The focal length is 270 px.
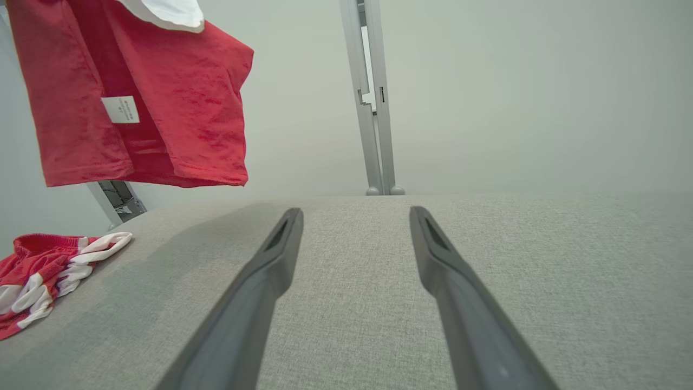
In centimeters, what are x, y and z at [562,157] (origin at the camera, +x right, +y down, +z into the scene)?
(48.7, -8.4, 59.1)

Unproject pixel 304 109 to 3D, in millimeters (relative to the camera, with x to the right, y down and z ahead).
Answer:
(-111, -227, 710)

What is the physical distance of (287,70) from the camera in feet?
2.22

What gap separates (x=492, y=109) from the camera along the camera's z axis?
1.926 feet

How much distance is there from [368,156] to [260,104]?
33.4cm

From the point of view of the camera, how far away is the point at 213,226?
42.7 centimetres

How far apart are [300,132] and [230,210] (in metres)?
0.35

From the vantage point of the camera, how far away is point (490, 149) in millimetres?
628

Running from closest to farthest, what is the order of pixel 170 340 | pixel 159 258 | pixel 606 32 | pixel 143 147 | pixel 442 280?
pixel 442 280, pixel 170 340, pixel 143 147, pixel 159 258, pixel 606 32

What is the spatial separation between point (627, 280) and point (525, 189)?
1.582 ft

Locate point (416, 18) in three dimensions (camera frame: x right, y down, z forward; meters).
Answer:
(0.146, -0.368, 0.550)

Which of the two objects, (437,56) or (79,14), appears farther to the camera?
(437,56)

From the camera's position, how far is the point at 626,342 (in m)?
0.17

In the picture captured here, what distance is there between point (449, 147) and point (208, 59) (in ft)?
1.77

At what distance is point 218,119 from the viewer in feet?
1.08

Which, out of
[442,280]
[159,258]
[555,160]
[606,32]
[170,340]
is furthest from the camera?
[555,160]

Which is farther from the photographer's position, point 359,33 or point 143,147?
point 359,33

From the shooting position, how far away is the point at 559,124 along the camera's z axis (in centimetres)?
56.4

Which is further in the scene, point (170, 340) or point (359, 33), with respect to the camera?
point (359, 33)

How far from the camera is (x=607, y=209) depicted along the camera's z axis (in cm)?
30.8

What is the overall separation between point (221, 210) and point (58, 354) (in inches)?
10.84

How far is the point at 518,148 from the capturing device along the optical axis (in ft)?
2.00

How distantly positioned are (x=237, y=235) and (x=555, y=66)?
0.67 metres
